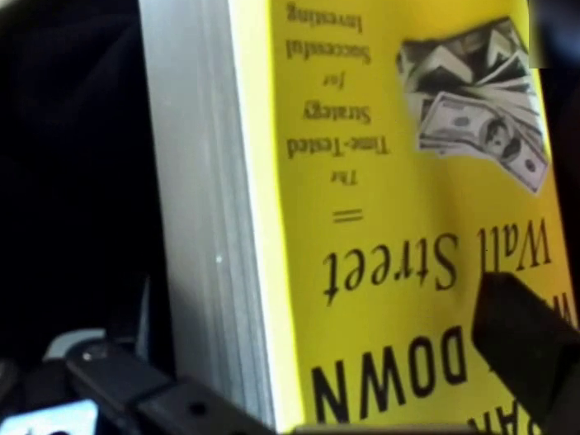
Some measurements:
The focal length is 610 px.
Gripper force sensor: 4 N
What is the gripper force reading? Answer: The gripper force reading is 4 N.
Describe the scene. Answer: A thick paperback with a bright yellow cover appears upside down, with its page edges facing left. The cover has black lettering, including "Wall Street", and a picture of dollar bills. Black gripper parts show at the lower edges, and the background is very dark.
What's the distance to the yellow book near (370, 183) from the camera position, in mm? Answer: 159 mm
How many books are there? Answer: There is one book.
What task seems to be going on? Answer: Handling or picking up a book.
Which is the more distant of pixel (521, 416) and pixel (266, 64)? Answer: pixel (521, 416)
